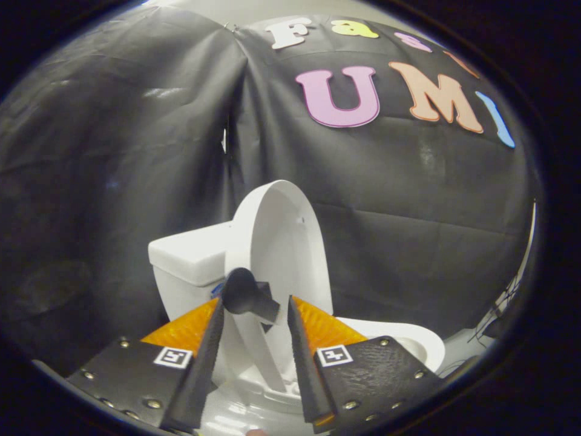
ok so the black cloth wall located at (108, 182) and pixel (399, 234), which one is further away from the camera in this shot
pixel (399, 234)
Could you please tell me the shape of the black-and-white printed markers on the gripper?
They are square.
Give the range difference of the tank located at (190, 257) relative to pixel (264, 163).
approx. -57 cm
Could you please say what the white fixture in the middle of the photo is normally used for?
It is normally used for disposing of human waste by flushing it away.
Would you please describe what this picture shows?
A gripper with black and orange fingers is in front of a white toilet with its lid up, with black cloth and colourful letters behind it.
